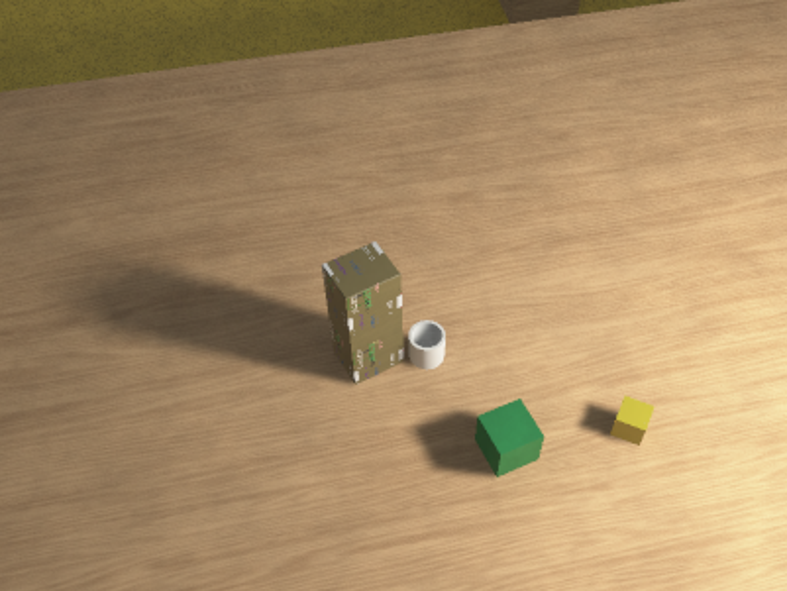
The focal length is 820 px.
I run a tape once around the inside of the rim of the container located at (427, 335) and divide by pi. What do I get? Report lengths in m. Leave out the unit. 0.031
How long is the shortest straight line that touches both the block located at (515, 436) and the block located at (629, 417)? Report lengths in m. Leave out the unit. 0.078
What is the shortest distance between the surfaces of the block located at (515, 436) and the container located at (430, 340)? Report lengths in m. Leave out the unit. 0.092
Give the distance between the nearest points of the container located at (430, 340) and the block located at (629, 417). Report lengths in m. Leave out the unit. 0.184
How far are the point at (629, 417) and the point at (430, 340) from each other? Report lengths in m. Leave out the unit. 0.217
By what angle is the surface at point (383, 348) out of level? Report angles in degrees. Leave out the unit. 90
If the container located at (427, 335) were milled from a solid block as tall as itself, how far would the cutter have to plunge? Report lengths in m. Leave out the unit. 0.028
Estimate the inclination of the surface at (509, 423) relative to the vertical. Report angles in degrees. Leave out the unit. 90
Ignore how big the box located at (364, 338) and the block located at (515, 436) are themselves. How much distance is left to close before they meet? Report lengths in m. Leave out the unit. 0.116
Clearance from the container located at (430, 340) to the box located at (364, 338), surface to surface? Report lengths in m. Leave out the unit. 0.007
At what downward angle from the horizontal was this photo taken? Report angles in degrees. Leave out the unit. 51
